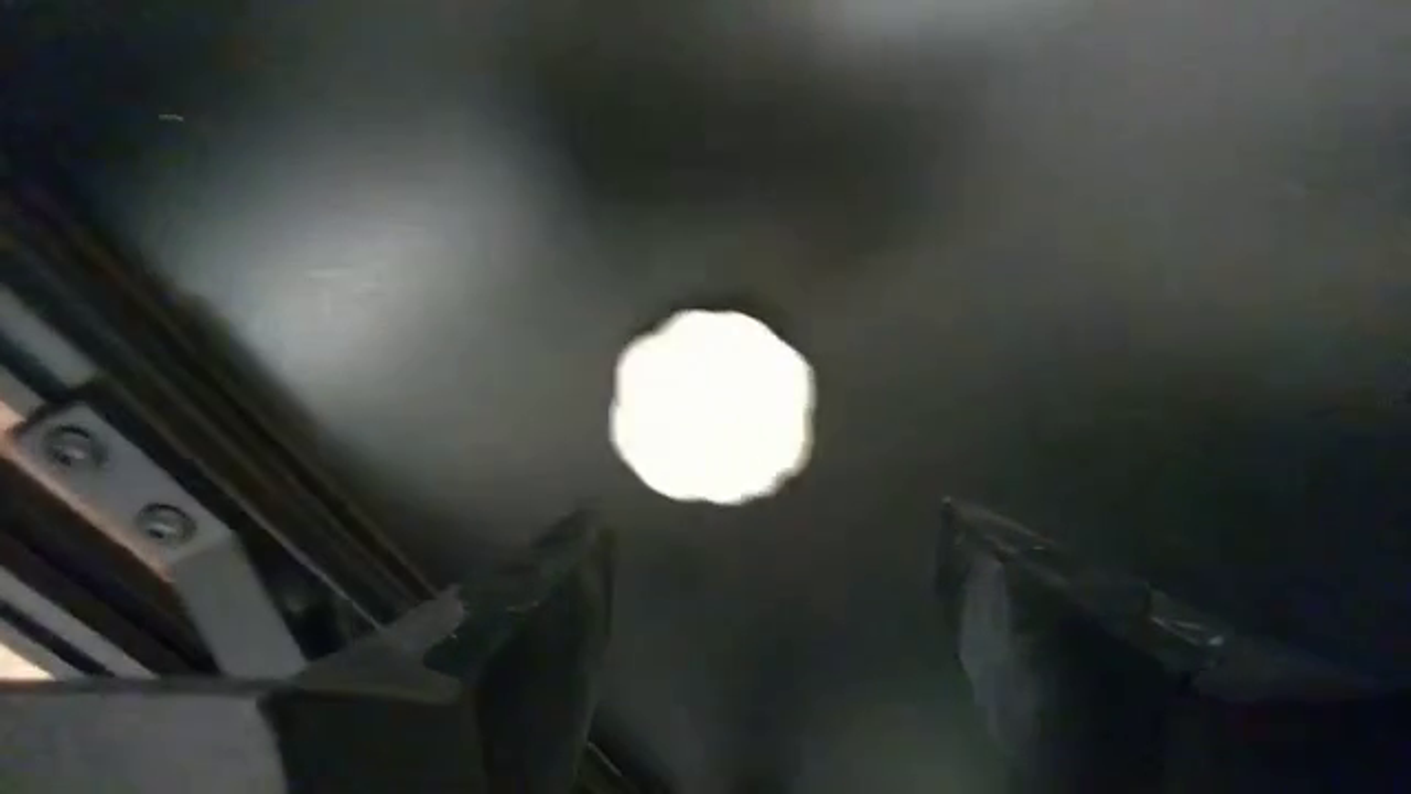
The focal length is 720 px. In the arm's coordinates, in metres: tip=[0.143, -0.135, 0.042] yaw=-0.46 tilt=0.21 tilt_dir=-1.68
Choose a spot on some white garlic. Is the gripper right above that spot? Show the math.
White garlic: pixel (711, 409)
Spot straight below the gripper: (746, 389)
Offset right in the picture ≈ -0.007 m
Offset up in the picture ≈ -0.004 m
Picture right, in the arm's axes = (cos(yaw), sin(yaw)) = (cos(-0.46), sin(-0.46)) = (0.896, -0.444)
Picture up, in the arm's axes = (-sin(yaw), cos(yaw)) = (0.444, 0.896)
Move = offset right · picture right + offset up · picture up = -0.007 · (0.896, -0.444) + (-0.004) · (0.444, 0.896) = (-0.008, 0.000) m
Target = tip + move = (0.143, -0.135) + (-0.008, 0.000) = (0.135, -0.135) m
Length of the move = √((-0.008)² + 0.000²) = 0.008 m
Lined up (within 0.02 m)? 0.008 < 0.02, so yes
